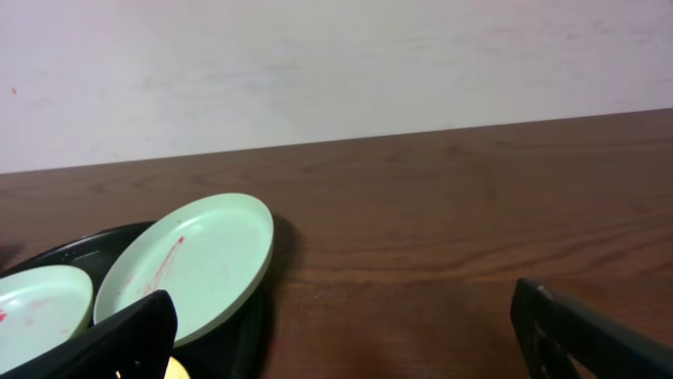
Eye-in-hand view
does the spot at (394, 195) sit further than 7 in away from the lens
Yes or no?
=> Yes
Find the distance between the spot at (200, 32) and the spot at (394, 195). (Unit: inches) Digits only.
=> 16
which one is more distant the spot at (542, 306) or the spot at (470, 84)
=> spot at (470, 84)
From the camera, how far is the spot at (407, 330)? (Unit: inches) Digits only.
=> 11
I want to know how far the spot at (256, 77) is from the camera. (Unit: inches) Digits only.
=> 23
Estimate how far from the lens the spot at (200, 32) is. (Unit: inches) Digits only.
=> 21
